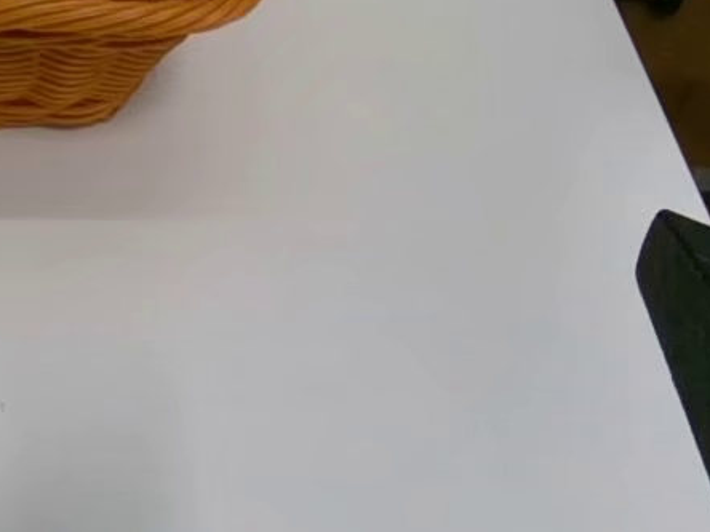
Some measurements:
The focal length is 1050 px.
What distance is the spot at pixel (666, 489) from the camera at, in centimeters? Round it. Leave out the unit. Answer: 37
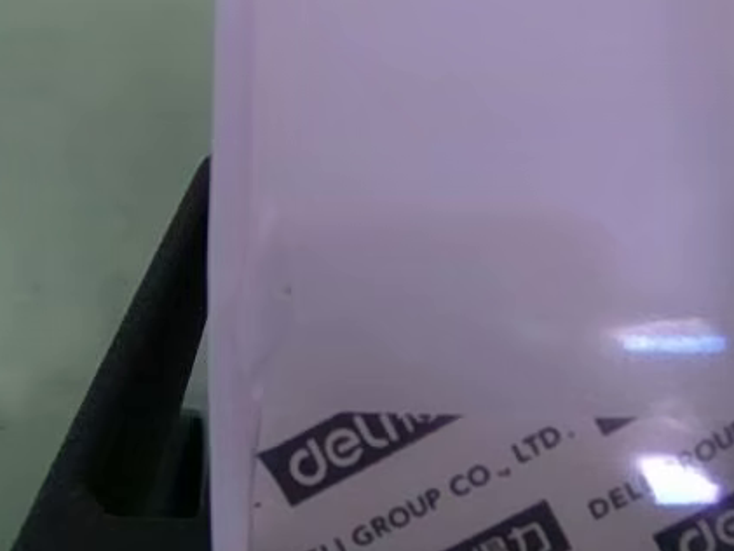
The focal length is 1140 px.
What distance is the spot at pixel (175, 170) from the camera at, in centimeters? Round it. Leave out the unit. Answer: 20
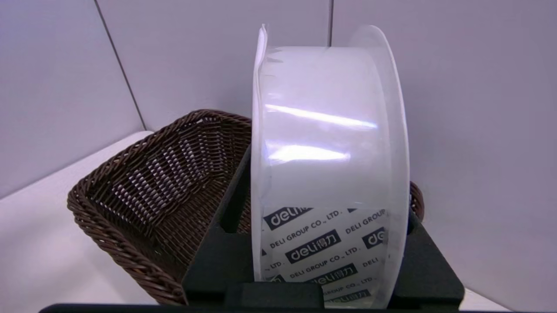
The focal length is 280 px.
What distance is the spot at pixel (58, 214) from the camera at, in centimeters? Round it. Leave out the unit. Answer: 40
